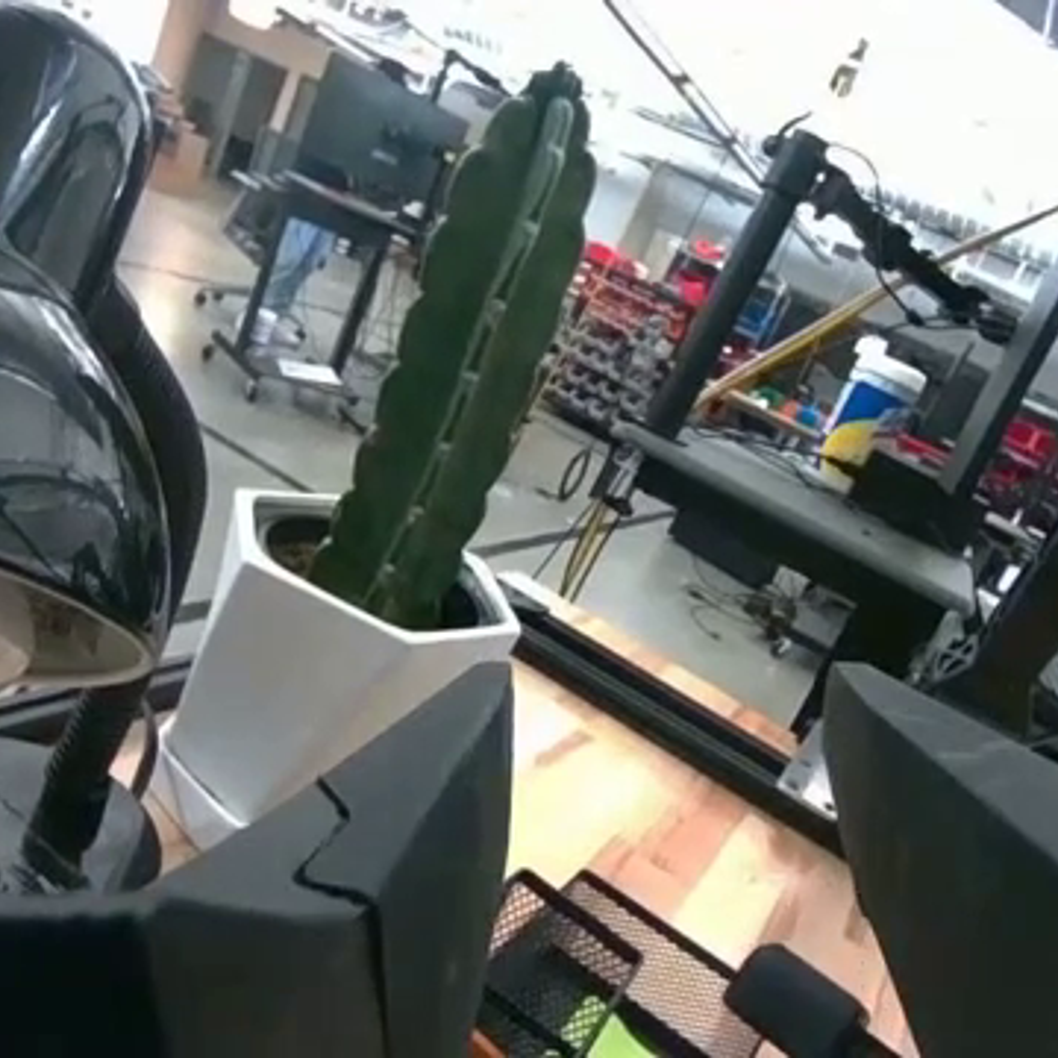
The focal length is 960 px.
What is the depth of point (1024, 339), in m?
1.082
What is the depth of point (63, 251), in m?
0.213
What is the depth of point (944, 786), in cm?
7.8
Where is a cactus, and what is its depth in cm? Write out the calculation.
Position in the image: (504, 251)
Edge pixels: (406, 318), (539, 366)
Span in the image = √((539 - 406)² + (366 - 318)²) = 141 px
Physical span ≈ 5.9 cm
Depth = focal length × physical span / span in the image = 960 × 5.9 / 141 = 40.2 cm
